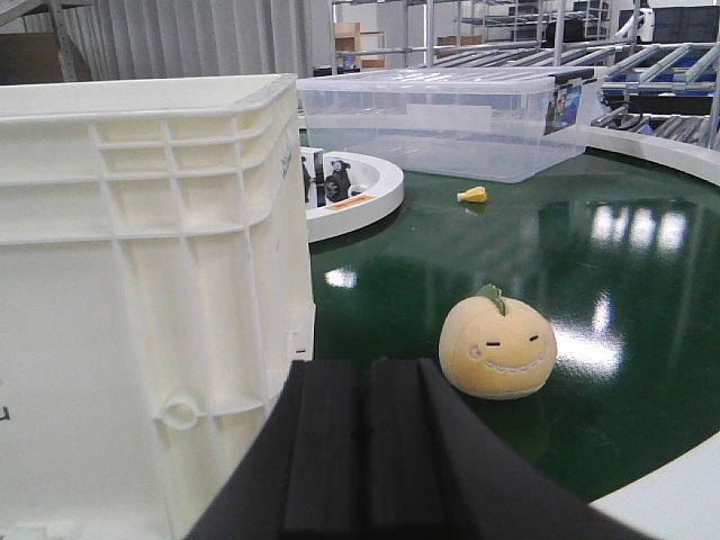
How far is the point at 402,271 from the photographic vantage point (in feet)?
2.099

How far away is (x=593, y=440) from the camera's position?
362 millimetres

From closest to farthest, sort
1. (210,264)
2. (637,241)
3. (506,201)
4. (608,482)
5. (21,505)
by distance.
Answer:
1. (210,264)
2. (21,505)
3. (608,482)
4. (637,241)
5. (506,201)

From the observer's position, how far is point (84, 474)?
288 millimetres

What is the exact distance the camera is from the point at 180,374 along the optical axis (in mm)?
268

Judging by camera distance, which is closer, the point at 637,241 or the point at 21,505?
the point at 21,505

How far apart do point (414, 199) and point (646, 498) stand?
69.6 centimetres

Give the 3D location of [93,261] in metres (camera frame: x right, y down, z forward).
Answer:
(-0.115, 0.002, 0.245)

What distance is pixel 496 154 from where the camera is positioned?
0.995 meters

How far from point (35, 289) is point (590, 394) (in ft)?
1.186

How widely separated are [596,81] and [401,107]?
1.271ft

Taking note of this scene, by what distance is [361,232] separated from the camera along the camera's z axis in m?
0.782

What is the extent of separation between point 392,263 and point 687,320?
30.6 cm

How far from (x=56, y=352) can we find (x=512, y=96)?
0.843 meters

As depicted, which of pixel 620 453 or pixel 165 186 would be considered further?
pixel 620 453

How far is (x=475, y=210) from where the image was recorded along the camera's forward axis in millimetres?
847

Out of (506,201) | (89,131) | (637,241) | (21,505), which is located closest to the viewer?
(89,131)

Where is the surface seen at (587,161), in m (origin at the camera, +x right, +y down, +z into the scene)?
(0.461, -0.190, 1.116)

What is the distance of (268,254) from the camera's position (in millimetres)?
261

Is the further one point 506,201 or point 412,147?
point 412,147

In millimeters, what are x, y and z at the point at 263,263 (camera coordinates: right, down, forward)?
(-44, 4, 260)

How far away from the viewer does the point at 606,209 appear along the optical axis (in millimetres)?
815

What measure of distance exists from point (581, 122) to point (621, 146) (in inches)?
4.11
